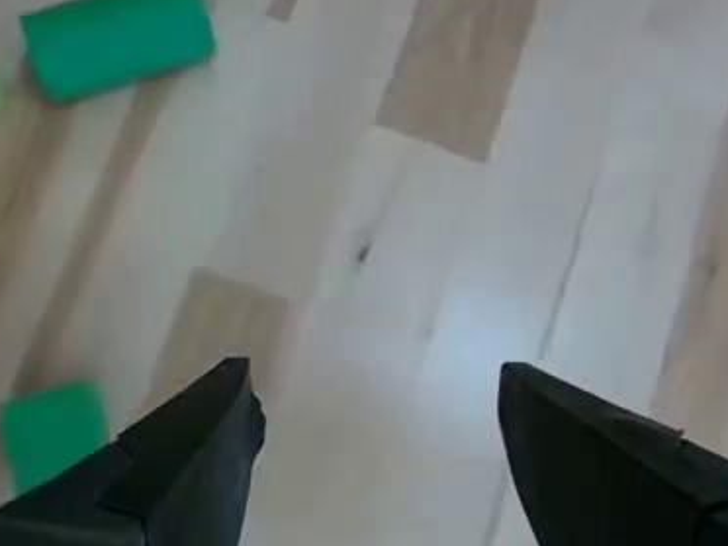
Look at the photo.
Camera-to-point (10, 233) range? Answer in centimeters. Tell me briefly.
Close to 21.7 cm.

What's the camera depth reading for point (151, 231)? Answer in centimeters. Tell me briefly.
22.5 cm from the camera.

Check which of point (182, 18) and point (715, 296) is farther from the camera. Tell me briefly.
Farther: point (715, 296)

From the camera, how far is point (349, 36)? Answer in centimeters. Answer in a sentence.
Point (349, 36) sits about 24.6 cm away.

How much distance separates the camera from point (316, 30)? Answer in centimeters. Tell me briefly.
Roughly 24.4 cm.

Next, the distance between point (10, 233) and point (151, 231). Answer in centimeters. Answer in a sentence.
I'd say 4.9 cm.

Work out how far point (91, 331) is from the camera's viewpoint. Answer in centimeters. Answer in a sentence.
That's 21.7 cm.

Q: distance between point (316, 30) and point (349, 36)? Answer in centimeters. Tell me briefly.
Somewhere around 1.3 cm.

